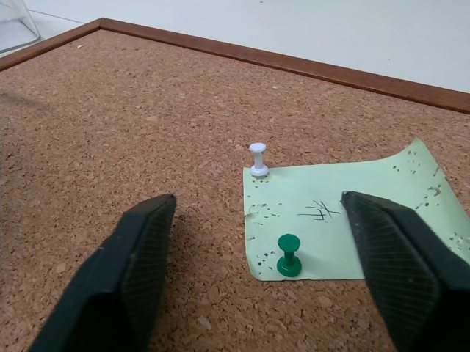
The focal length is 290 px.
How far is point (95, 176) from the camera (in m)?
0.13
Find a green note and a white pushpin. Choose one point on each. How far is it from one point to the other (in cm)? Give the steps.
Green note: at (296, 199), depth ≈ 11.1 cm
White pushpin: at (258, 170), depth ≈ 11.9 cm
Difference across the image ≈ 1.8 cm
Depth difference = 11.9 - 11.1 = 0.8 cm
Distance = sqrt(difference across the image^2 + depth difference^2) = sqrt(1.8^2 + 0.8^2) = 2.0 cm
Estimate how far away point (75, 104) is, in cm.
16.9
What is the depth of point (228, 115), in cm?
15.3
